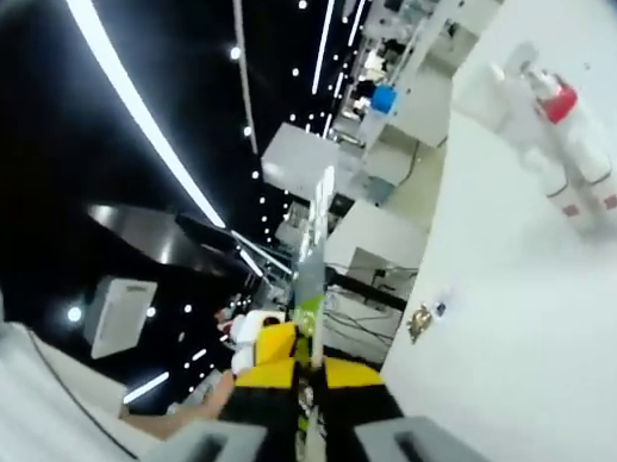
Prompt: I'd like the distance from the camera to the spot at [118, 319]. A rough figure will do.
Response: ~2.0 meters.

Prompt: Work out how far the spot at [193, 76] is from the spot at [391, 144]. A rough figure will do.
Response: ~2.9 meters.

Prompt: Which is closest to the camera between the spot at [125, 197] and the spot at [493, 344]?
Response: The spot at [493, 344].

